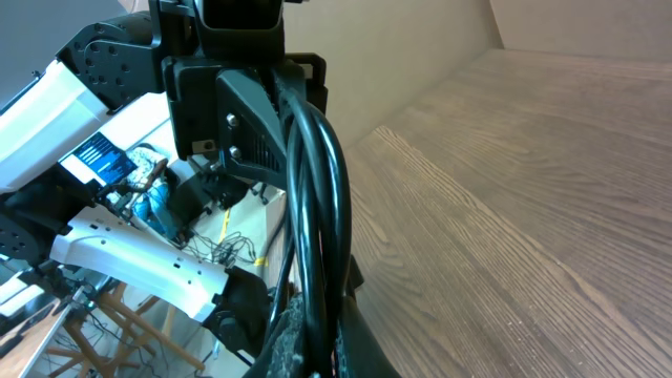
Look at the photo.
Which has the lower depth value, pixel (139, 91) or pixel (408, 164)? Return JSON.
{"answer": "pixel (139, 91)"}
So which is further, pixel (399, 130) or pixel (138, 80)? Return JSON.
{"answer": "pixel (399, 130)"}
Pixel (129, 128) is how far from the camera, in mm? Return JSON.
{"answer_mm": 3479}
